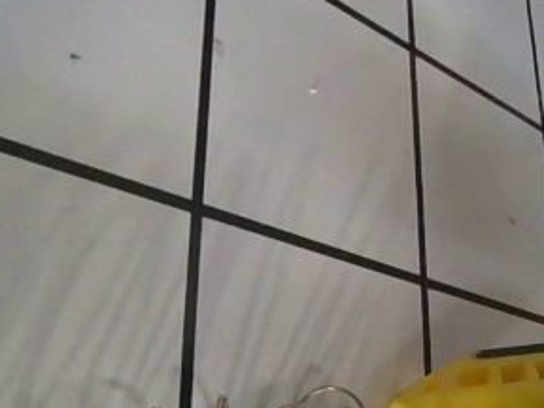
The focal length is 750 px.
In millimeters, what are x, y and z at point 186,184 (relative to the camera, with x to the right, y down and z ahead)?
(-24, -5, 213)

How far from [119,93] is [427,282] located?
0.132 metres

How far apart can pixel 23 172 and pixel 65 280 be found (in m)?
0.028

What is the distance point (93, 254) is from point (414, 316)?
124 millimetres

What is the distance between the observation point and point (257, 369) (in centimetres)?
20.9

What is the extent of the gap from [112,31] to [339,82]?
9.1 centimetres

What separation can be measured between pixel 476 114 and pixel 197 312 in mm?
182

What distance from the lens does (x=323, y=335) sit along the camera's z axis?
0.230 metres

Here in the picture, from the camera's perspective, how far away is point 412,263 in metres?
0.270

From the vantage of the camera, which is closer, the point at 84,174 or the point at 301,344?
the point at 84,174

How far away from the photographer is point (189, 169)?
8.49 inches

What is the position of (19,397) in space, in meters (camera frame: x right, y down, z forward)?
(-0.056, 0.043, 0.164)

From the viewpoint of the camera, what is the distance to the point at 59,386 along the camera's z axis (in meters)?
0.171

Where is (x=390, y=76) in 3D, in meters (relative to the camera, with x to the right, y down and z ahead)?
(0.046, -0.050, 0.295)

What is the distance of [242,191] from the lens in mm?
227

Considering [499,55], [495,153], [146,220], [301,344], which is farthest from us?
[499,55]

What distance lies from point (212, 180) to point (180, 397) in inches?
2.53

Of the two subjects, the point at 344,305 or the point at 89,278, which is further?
the point at 344,305

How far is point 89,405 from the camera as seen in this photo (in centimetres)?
17.5

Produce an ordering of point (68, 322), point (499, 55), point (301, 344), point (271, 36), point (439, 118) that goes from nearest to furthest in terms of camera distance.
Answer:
point (68, 322), point (301, 344), point (271, 36), point (439, 118), point (499, 55)

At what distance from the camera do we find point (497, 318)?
0.968 ft

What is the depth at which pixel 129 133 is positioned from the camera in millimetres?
206

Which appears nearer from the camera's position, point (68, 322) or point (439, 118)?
point (68, 322)
